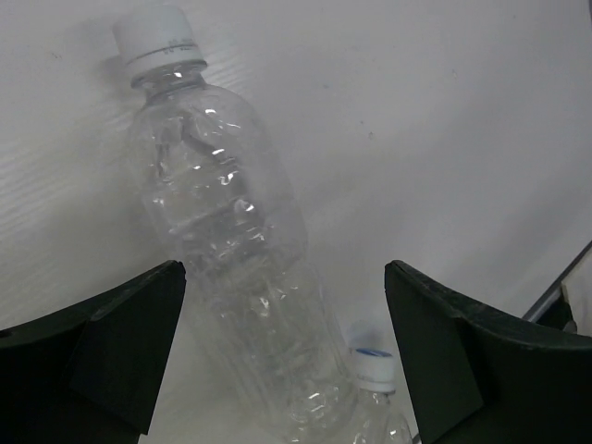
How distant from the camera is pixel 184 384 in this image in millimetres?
202

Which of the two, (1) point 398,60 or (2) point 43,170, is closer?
(2) point 43,170

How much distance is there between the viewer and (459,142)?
279mm

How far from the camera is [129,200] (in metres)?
0.177

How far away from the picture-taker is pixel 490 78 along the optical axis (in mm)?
286

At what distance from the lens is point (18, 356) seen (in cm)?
6.2

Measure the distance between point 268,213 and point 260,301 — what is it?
39 millimetres

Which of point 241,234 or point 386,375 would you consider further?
point 386,375

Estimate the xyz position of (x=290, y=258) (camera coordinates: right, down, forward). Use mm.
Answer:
(-3, 14, 162)

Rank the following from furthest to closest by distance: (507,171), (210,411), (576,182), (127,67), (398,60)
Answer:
(576,182)
(507,171)
(398,60)
(210,411)
(127,67)

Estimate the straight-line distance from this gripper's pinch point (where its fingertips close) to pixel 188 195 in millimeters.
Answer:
50

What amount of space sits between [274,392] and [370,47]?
0.211m

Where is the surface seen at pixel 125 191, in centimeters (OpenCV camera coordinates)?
(-8.5, -1.8, 17.6)

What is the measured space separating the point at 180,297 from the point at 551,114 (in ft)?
1.186

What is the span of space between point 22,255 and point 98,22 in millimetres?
110

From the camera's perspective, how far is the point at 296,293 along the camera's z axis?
164mm

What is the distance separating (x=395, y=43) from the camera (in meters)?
0.239

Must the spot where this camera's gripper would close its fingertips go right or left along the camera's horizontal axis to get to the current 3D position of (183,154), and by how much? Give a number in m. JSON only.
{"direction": "left", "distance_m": 0.042}

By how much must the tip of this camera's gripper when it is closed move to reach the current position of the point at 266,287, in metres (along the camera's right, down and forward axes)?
(-0.008, 0.010, 0.010)

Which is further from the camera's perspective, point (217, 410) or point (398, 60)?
point (398, 60)

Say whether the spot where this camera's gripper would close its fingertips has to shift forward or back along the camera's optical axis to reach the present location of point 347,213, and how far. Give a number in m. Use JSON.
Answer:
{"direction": "forward", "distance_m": 0.089}

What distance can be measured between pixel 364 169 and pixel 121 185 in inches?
5.77

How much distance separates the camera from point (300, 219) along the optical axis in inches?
8.76

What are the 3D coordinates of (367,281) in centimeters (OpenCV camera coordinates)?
(4.8, 3.8, 25.4)

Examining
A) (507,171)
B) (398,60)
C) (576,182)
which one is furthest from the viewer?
(576,182)

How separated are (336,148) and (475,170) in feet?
0.448

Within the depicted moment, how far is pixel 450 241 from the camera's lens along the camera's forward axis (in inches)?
11.37
